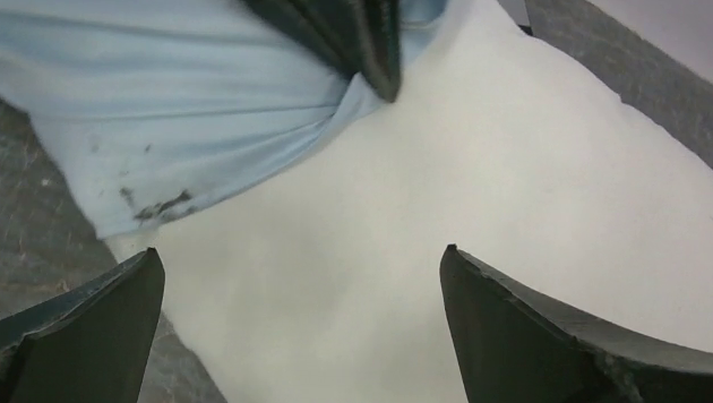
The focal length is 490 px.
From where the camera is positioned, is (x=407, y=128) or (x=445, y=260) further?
(x=407, y=128)

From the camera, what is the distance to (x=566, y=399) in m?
0.082

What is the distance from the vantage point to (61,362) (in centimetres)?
8.2

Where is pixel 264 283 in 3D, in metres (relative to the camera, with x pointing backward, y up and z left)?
(-0.227, -0.039, 0.044)

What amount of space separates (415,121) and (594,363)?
0.557 ft

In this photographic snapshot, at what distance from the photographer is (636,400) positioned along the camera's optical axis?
0.065 m

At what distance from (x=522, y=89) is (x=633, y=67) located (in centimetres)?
42.3

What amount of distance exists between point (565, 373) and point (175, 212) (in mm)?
183

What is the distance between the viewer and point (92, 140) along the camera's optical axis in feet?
0.723

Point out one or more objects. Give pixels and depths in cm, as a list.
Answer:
- pillow [462,180]: 23.2 cm
- pillowcase [111,68]: 21.4 cm

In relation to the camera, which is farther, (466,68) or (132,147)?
(466,68)

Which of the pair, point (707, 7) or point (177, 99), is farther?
point (707, 7)

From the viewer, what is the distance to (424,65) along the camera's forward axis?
0.239 m

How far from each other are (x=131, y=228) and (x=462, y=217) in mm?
154

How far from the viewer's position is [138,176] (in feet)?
0.717

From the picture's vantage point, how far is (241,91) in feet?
0.711

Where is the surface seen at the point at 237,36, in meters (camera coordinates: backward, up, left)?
(-0.210, 0.072, 0.053)

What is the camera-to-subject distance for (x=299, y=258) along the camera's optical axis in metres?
0.226
